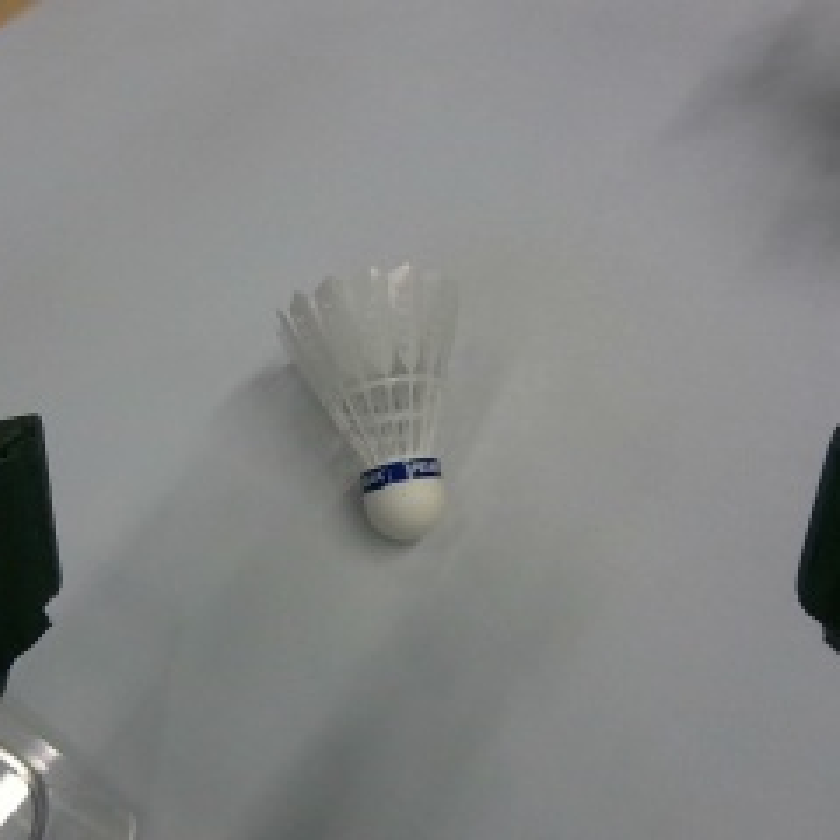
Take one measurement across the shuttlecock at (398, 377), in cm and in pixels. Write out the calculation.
Physical size ≈ 6.8 cm
Edge pixels: (350, 275), (444, 474)
Size in the image = √((444 - 350)² + (474 - 275)²) = 220 px
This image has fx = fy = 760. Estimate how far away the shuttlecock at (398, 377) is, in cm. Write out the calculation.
Distance = focal length · physical size / size in the image = 760 · 6.8 / 220 = 23.5 cm
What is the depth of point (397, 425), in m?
0.234
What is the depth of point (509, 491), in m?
0.257
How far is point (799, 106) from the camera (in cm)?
35.7
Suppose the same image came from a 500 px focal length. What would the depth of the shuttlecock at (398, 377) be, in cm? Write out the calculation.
Distance = focal length · physical size / size in the image = 500 · 6.8 / 220 = 15.5 cm
